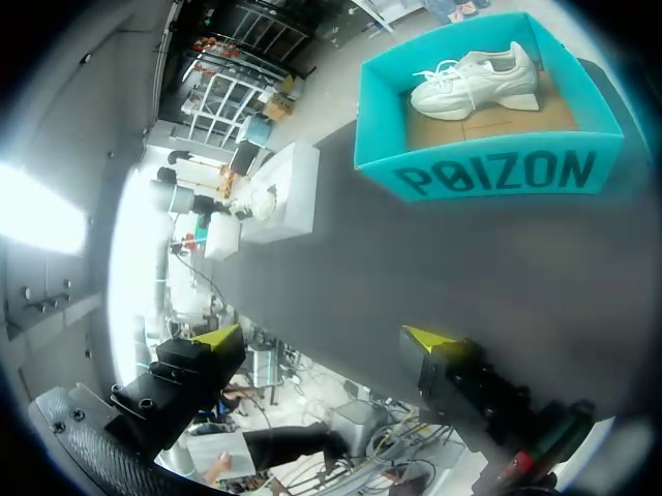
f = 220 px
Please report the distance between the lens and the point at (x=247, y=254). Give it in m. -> Close to 1.065 meters.
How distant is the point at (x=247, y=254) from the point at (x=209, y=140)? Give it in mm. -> ~4495 millimeters
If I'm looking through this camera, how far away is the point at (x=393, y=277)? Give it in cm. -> Its depth is about 41.4 centimeters.
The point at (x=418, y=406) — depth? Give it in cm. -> Approximately 30.8 centimeters.
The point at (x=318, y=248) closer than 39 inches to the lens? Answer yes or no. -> yes
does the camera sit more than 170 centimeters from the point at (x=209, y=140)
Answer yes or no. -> yes
